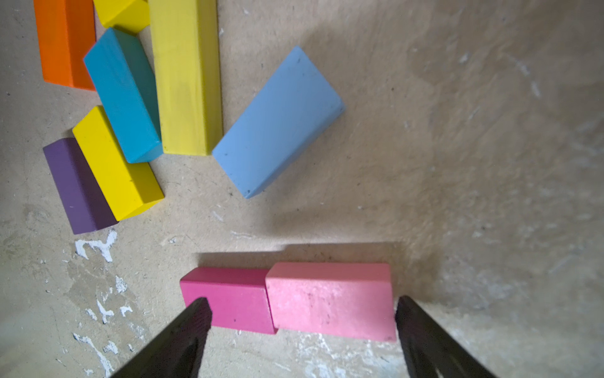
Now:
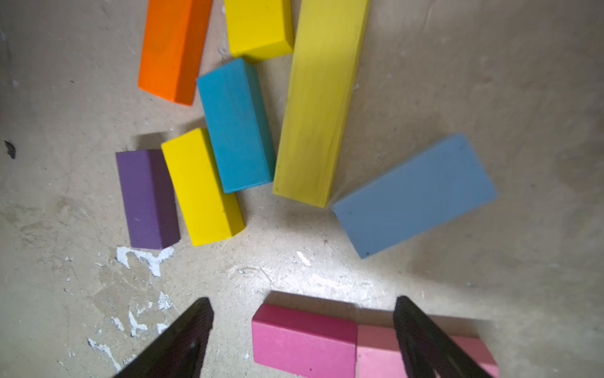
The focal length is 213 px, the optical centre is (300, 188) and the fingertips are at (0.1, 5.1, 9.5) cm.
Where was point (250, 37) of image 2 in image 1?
[112, 5]
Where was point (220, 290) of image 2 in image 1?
[160, 263]
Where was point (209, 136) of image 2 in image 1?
[105, 110]
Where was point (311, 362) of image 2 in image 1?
[234, 312]
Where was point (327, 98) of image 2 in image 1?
[183, 46]
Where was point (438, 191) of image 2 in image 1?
[291, 111]
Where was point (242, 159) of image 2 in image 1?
[133, 125]
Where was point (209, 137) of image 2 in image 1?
[104, 112]
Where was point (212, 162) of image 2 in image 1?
[112, 135]
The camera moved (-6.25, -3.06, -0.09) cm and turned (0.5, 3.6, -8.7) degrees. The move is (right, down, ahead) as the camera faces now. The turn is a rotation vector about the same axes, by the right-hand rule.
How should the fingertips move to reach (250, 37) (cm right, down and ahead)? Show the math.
Same point in image 1: (112, 5)
Lens distortion: small
Corrected for the turn = (112, 5) rotated by (-0.5, -3.6, 8.7) degrees = (121, -30)
Shift in x = 121 - 250 = -129 px
Pixels from centre = 121 - 300 = -179 px
Depth = (focal length * move right - pixels from centre * move ahead) / shift = (213 * (-6.25) - (-179) * (-0.09)) / (-129) = (-1331.25 - 16.11) / (-129) = -1347.36 / (-129) = 10.4 cm
Right of the camera ~ -2.5 cm
Down from the camera ~ -6.8 cm
From the fingertips = (right, down, depth) - fingertips = (-2.5, -6.8, 10.4) - (0.1, 5.1, 9.5) = (-2.6, -11.9, 0.9) cm
Between the fingers? no
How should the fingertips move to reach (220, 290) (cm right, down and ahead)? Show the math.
Same point in image 1: (160, 263)
Lens distortion: small
Corrected for the turn = (160, 263) rotated by (-0.5, -3.6, 8.7) degrees = (129, 244)
Shift in x = 129 - 220 = -91 px
Pixels from centre = 129 - 300 = -171 px
Depth = (focal length * move right - pixels from centre * move ahead) / shift = (213 * (-6.25) - (-171) * (-0.09)) / (-91) = (-1331.25 - 15.39) / (-91) = -1346.64 / (-91) = 14.8 cm
Right of the camera ~ -5.5 cm
Down from the camera ~ 6.6 cm
From the fingertips = (right, down, depth) - fingertips = (-5.5, 6.6, 14.8) - (0.1, 5.1, 9.5) = (-5.6, 1.5, 5.3) cm
Between the fingers? no
